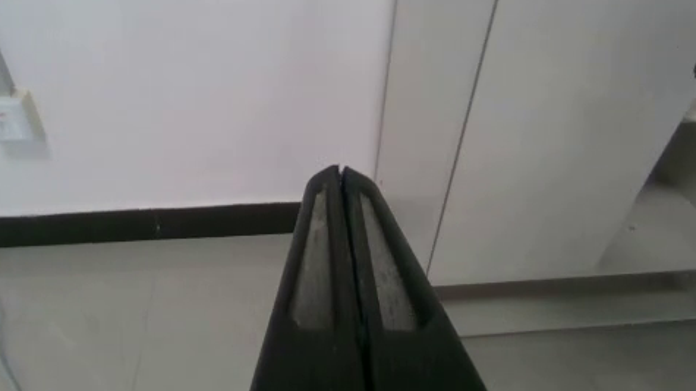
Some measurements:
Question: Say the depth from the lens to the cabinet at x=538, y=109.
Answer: 21.6 inches

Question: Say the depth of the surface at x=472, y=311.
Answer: 33.2 inches

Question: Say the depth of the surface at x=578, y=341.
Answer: 34.0 inches

